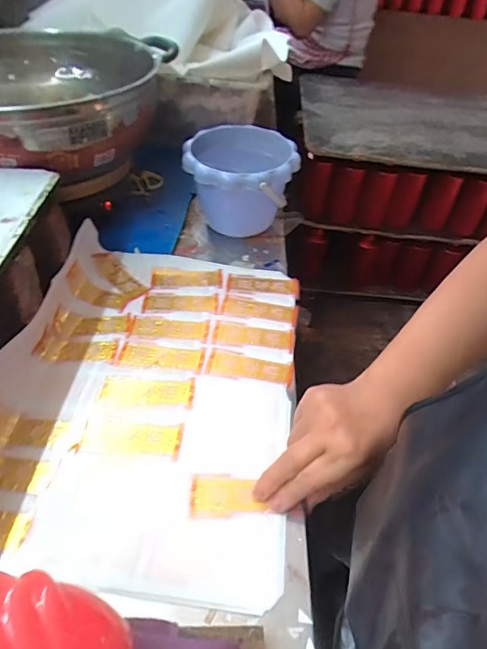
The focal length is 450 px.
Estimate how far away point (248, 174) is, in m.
0.590
